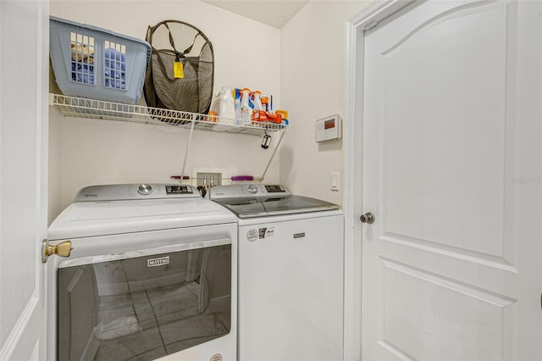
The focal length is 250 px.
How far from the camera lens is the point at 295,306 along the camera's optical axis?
1372 millimetres

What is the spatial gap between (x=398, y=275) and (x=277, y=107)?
5.47 ft

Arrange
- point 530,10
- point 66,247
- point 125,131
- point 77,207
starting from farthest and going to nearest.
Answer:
point 125,131 > point 77,207 > point 530,10 > point 66,247

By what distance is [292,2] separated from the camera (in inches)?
77.2

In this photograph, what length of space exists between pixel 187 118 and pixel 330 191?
111cm

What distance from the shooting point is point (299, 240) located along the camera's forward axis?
4.55 feet

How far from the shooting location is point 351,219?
1.53m

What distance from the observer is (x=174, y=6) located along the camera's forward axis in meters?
1.82

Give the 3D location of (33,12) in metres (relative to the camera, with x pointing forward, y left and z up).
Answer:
(0.55, 0.53, 0.37)

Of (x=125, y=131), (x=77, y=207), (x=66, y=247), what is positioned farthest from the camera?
(x=125, y=131)

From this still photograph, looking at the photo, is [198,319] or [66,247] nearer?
[66,247]

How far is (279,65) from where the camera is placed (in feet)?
7.58

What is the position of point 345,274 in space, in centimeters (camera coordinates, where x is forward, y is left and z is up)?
(156, -47, -59)

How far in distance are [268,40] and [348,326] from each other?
2354mm

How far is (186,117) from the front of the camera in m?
1.70

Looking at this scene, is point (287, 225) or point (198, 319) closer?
point (198, 319)

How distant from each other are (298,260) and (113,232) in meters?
0.91

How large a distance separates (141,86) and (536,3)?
175cm

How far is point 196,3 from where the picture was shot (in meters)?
1.91

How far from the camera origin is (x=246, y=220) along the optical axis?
1.24 m

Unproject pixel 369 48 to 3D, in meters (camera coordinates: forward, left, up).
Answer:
(1.52, -0.61, 0.81)

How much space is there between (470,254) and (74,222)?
165cm

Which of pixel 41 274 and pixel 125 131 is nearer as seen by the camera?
pixel 41 274
